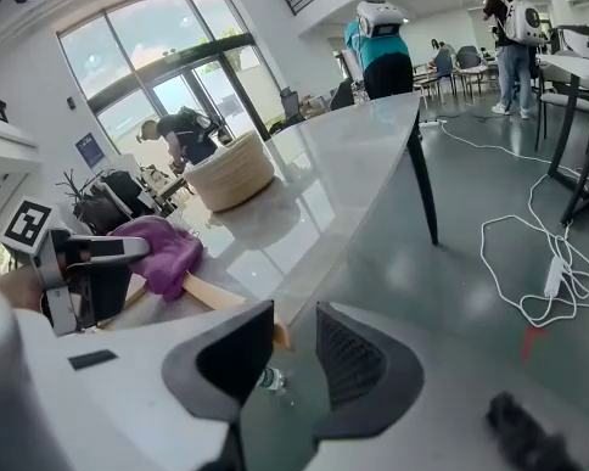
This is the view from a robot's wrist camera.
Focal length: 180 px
- the woven basket at (229,170) depth value: 25.9 cm
- pixel (236,246) depth (from camera): 22.7 cm
- shallower of pixel (398,141) and pixel (139,202): Pixel (398,141)
